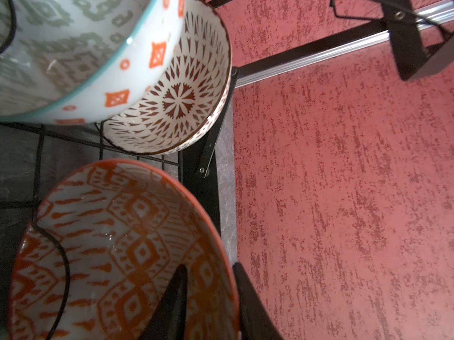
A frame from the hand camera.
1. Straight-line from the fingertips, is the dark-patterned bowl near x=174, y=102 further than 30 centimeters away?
No
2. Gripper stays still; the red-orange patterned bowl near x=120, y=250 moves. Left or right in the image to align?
Right
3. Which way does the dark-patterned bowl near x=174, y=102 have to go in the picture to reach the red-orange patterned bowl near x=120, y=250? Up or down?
Down
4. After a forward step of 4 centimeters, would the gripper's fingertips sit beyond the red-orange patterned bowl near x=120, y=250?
Yes
